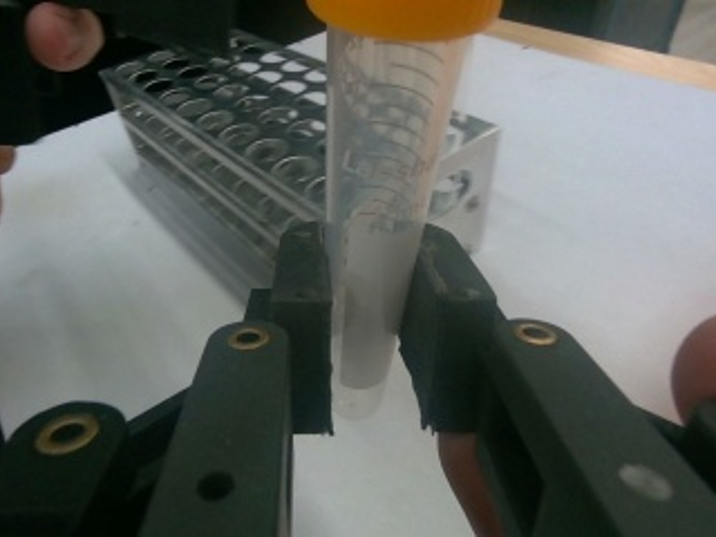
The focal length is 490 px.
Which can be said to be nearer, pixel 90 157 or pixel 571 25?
pixel 90 157

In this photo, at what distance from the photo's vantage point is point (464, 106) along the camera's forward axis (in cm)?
39.4

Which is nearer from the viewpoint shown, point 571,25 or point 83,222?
point 83,222

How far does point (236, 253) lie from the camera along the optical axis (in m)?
0.281

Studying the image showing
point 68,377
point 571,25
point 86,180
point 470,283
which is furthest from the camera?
point 571,25

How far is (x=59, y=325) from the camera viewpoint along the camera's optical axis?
0.249 m

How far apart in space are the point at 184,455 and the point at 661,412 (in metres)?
0.204

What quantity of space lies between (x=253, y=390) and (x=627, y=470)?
42 millimetres

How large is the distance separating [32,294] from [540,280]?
0.918 ft

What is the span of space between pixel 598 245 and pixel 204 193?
22.1cm

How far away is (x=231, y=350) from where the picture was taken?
68 millimetres

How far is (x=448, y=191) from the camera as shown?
0.735 feet

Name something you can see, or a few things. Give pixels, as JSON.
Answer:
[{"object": "orange cap", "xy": [406, 14]}]

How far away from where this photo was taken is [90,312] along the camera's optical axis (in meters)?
0.255

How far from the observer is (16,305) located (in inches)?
10.28

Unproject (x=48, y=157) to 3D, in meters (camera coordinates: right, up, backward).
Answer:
(-0.252, 0.090, -0.378)

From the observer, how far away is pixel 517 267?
261 millimetres

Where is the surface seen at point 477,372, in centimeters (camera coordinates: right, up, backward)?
(1.9, -1.7, -8.1)
